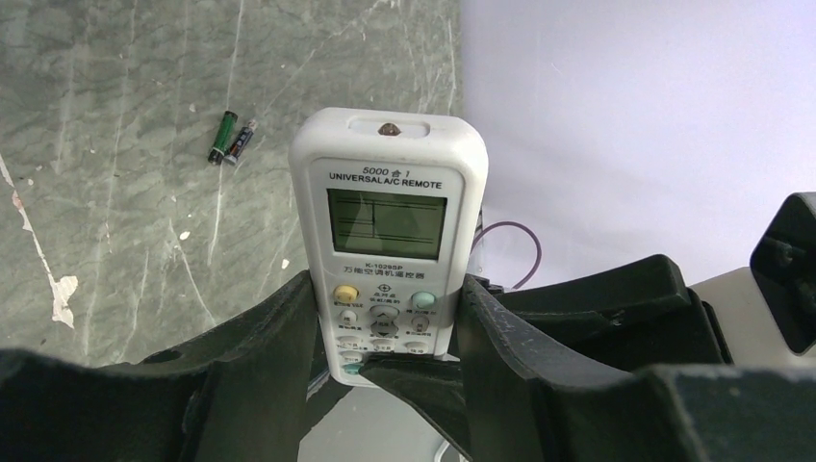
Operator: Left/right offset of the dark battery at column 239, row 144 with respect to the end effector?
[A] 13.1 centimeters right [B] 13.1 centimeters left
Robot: [B]
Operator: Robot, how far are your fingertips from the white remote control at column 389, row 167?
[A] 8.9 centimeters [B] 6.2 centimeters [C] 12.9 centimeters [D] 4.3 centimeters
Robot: [B]
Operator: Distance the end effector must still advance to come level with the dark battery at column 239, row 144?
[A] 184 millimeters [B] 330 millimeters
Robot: [A]
